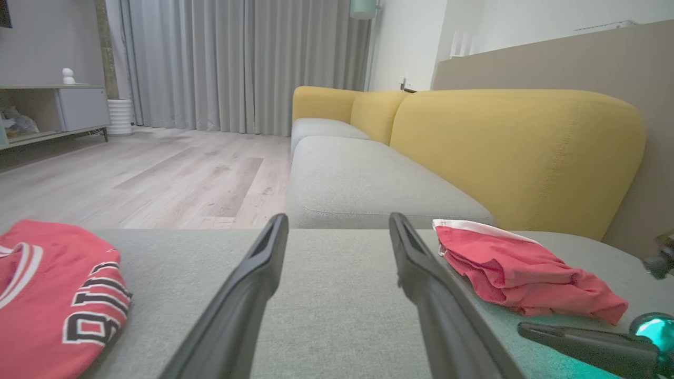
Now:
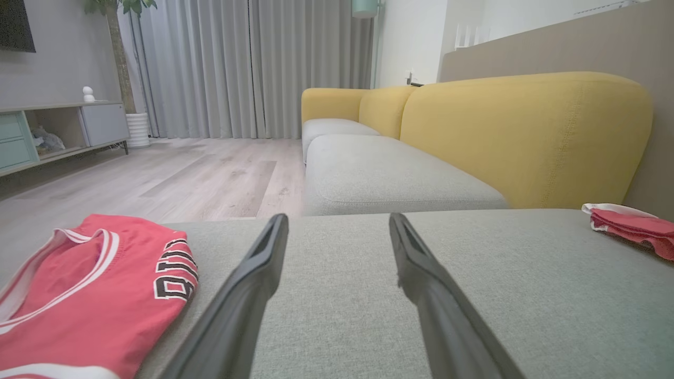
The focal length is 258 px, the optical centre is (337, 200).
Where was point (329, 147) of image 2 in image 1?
[316, 150]
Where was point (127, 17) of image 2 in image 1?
out of view
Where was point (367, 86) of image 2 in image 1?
[361, 88]
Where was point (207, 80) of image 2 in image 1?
[197, 70]
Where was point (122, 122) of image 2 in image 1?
[103, 108]
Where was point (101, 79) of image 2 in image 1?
[84, 61]
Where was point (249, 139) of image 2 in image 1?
[237, 133]
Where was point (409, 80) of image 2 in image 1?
[403, 85]
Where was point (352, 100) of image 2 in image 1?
[344, 102]
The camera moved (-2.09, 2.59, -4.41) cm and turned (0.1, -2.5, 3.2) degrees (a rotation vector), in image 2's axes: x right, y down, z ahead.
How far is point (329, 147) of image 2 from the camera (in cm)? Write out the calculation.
In image 1: (316, 150)
Lens distortion: small
Corrected for the turn = (316, 150) rotated by (-0.1, 2.5, -3.2) degrees = (325, 152)
Parallax in y = 152 - 147 = 5 px, too small to triangulate
Depth by eye ~ 115.4 cm
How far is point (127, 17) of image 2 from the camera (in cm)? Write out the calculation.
In image 1: out of view, so can't triangulate
Depth by eye ~ 285.0 cm
